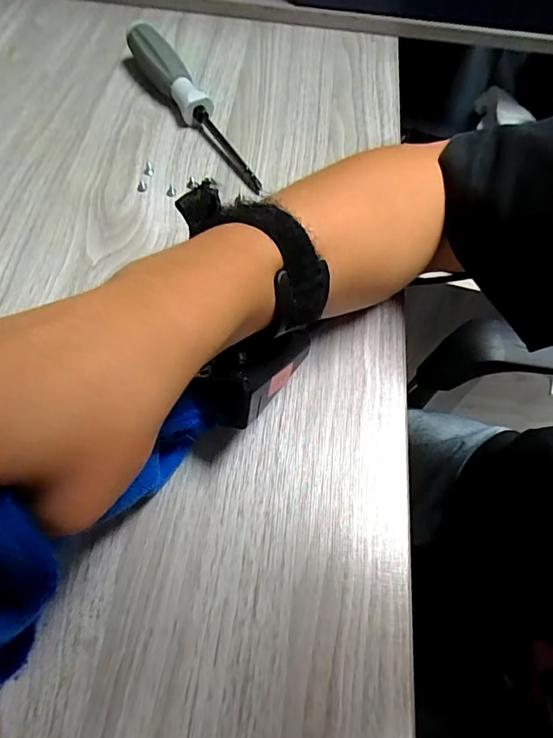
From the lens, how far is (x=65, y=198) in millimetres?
356

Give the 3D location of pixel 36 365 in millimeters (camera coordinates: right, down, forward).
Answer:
(-68, -1, 134)

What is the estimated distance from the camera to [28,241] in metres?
0.335

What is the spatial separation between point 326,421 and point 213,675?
0.460ft

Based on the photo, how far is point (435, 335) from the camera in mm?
628

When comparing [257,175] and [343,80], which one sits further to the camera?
[343,80]

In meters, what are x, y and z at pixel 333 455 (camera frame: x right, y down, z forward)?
(0.033, 0.050, 0.273)

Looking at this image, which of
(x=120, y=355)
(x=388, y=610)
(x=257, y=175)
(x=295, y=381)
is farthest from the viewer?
(x=257, y=175)

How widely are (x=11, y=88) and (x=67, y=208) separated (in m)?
0.163

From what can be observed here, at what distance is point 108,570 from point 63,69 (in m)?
0.440

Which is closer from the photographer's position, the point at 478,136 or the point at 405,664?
the point at 405,664

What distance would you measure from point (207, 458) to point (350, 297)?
0.120 m

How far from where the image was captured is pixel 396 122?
42.4 centimetres

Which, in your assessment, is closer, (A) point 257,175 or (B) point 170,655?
(B) point 170,655

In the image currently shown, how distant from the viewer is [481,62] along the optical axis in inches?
20.48

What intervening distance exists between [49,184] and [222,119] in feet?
0.509

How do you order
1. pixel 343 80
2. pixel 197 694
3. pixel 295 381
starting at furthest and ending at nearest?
pixel 343 80 → pixel 295 381 → pixel 197 694

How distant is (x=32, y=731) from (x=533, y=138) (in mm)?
357

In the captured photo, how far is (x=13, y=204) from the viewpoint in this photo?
0.349 meters

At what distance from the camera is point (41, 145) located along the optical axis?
0.385 meters

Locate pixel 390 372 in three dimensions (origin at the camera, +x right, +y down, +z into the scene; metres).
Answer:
(0.072, 0.002, 0.299)

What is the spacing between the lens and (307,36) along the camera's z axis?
49.0 cm

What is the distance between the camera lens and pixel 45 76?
42.8 cm
